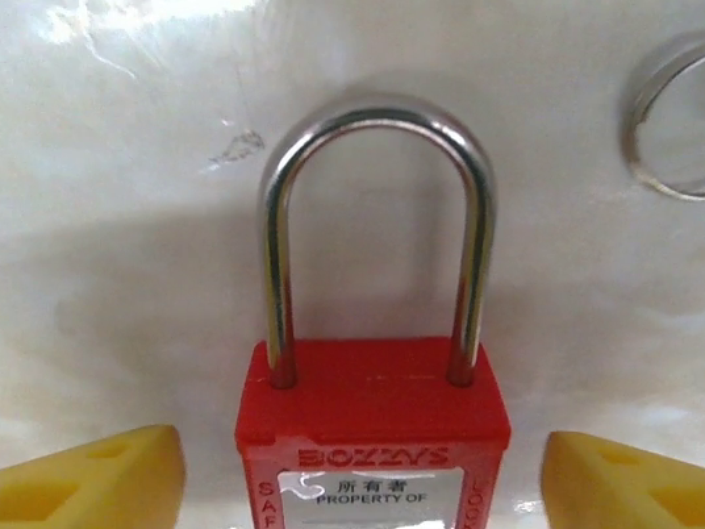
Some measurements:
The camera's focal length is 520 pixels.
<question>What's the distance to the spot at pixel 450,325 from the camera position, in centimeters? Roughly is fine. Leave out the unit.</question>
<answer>9</answer>
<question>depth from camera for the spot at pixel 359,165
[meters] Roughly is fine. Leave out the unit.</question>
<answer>0.07</answer>
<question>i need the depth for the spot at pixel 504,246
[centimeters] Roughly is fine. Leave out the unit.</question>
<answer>8</answer>
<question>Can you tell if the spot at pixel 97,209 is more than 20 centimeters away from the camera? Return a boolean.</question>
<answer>False</answer>
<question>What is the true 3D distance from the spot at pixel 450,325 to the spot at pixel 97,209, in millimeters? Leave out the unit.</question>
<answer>57</answer>
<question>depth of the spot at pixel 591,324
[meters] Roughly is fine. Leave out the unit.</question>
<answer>0.09</answer>
